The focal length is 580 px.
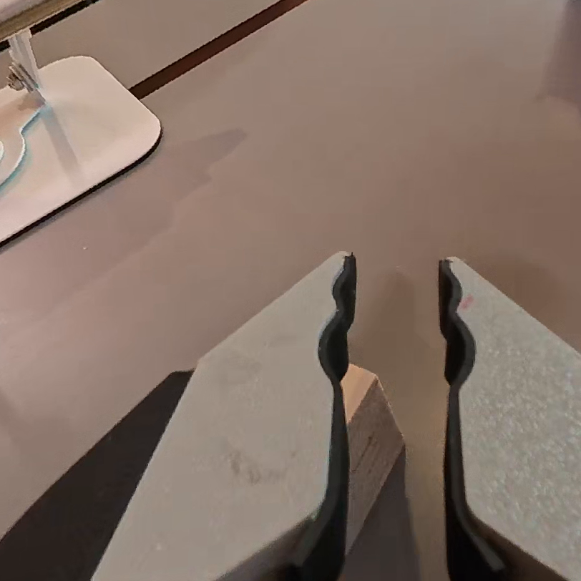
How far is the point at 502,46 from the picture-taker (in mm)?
331

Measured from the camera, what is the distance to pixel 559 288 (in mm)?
217

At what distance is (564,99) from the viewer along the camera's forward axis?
28.5 centimetres

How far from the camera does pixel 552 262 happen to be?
0.744ft

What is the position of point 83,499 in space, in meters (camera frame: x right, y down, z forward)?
(-0.025, 0.027, 0.079)

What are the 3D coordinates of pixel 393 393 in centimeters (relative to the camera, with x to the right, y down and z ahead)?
(4.2, 4.0, 21.5)

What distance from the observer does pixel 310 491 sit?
0.075 meters

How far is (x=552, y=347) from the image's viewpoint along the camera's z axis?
0.093 m

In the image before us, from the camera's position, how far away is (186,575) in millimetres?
67

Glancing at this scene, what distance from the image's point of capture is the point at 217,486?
3.04 inches

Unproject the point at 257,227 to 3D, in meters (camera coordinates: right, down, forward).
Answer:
(-0.012, -0.030, 0.299)

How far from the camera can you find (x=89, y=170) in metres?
0.369

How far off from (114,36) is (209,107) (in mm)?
155
